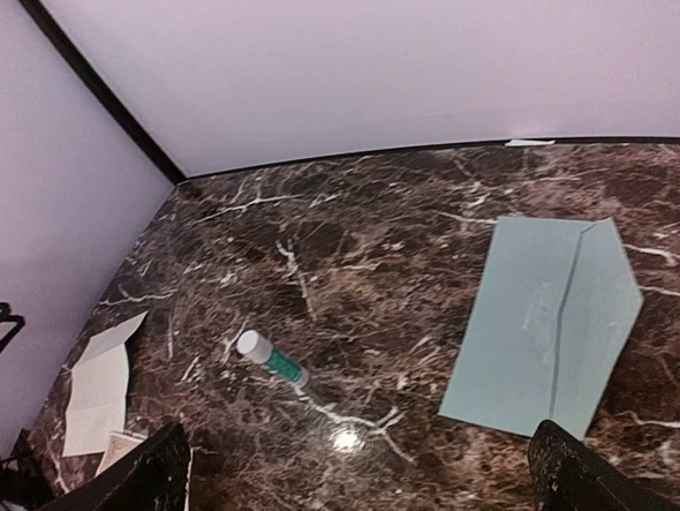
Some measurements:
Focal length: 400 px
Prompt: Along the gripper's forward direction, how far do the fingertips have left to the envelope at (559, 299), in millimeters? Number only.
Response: 210

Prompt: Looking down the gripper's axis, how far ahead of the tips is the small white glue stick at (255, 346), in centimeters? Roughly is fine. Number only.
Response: 20

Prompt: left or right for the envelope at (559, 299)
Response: right

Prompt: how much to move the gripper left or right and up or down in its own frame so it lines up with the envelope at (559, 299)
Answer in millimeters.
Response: 180 to the right and 92 down

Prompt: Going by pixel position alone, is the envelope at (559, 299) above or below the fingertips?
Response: above

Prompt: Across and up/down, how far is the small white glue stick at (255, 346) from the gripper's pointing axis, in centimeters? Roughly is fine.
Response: 9 to the left and 13 down

